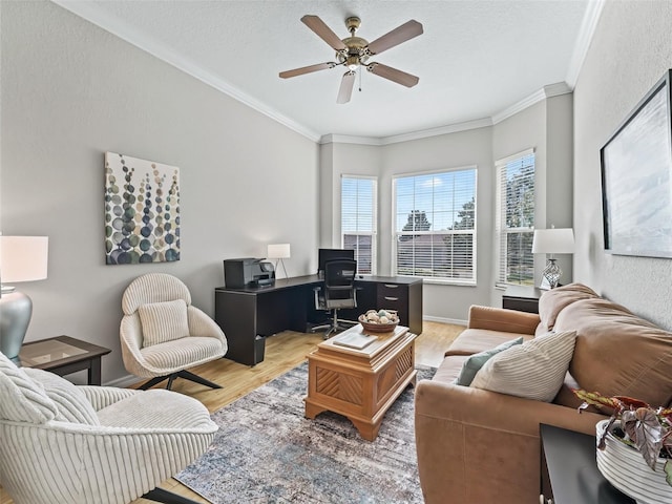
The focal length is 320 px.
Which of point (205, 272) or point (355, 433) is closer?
point (355, 433)

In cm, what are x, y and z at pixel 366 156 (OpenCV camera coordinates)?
(52, -161, 534)

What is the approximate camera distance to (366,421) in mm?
1979

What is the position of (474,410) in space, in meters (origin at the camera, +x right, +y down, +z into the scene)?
(0.55, 0.63, 1.25)

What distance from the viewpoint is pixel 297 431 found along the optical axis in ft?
6.77

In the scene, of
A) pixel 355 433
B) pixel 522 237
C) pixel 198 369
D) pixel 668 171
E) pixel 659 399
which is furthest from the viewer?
pixel 522 237

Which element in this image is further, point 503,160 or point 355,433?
point 503,160

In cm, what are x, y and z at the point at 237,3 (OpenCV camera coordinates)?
(-73, -185, 235)

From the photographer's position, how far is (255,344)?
10.4 feet

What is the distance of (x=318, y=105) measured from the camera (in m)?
4.08

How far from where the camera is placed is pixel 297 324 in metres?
4.49

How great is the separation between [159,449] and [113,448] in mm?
158

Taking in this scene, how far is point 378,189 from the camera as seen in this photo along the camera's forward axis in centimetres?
540

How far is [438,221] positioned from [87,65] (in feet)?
14.6

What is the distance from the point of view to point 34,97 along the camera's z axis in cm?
213

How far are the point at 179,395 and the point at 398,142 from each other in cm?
474

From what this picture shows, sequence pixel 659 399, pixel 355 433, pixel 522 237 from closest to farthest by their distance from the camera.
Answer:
1. pixel 659 399
2. pixel 355 433
3. pixel 522 237

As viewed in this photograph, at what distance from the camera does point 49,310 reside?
2.23 metres

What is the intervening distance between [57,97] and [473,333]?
3611mm

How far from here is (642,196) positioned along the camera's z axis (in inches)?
56.5

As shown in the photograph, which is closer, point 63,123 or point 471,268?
point 63,123

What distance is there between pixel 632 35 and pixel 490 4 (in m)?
1.11

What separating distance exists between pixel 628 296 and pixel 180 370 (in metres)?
2.83
